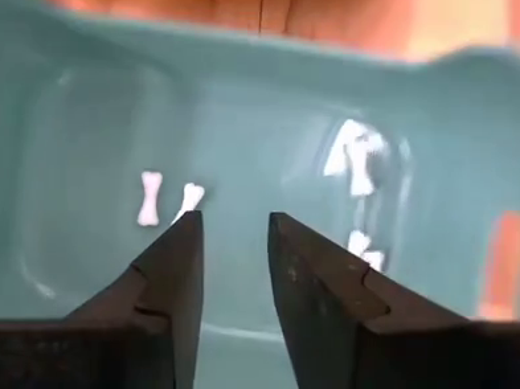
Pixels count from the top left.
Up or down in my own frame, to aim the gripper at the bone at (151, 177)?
Go down.
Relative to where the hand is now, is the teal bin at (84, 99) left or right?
left
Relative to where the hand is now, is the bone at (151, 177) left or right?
left
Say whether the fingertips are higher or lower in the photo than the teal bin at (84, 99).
The fingertips are lower in the photo.
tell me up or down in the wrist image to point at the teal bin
Shift up, then it points at the teal bin.
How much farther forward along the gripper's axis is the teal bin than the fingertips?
The teal bin: 0.103 m.
